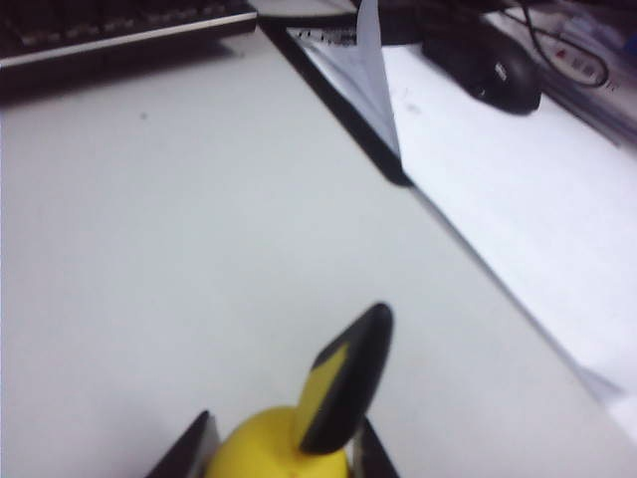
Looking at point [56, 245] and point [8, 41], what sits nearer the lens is point [56, 245].
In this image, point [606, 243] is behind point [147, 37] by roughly 3 cm.
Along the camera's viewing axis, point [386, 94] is 28 cm out.
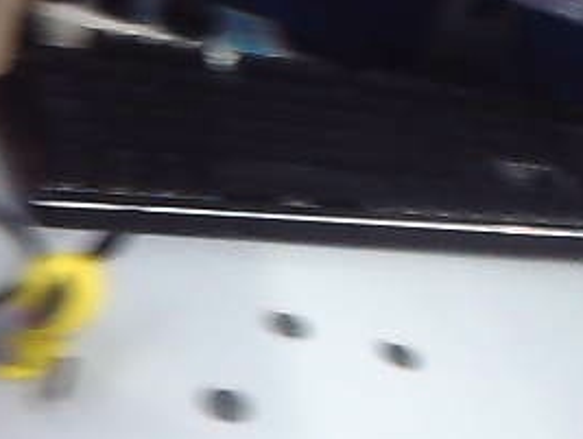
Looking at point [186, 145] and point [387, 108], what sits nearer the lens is point [186, 145].
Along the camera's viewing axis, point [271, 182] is 50 cm out.
